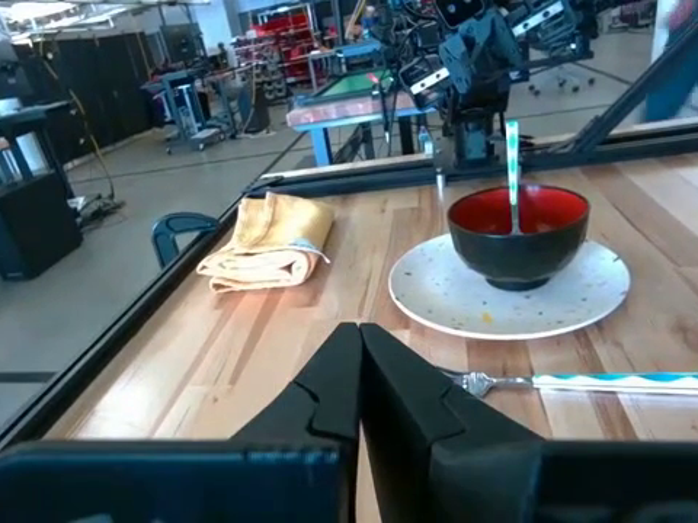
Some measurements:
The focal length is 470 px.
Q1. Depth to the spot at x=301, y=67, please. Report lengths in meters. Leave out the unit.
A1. 5.560

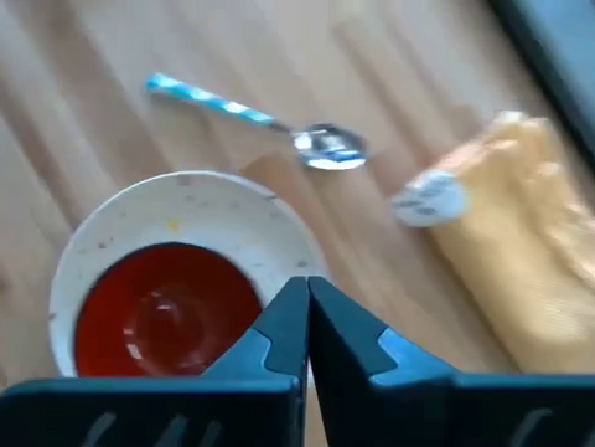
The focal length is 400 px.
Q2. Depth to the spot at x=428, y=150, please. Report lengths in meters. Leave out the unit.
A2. 0.356

